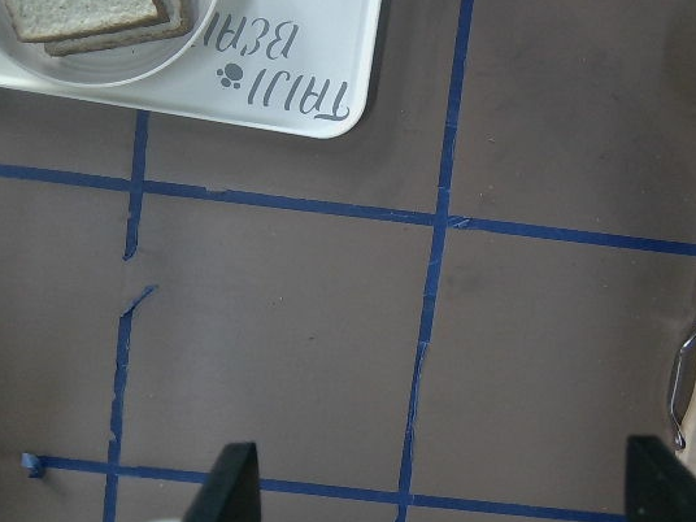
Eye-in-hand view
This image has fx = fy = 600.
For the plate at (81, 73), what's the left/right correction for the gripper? Left: 25.5 centimetres.
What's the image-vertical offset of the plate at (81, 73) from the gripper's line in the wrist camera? Up: 14.8 centimetres.
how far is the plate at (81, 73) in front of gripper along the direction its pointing Roughly 32.5 centimetres.
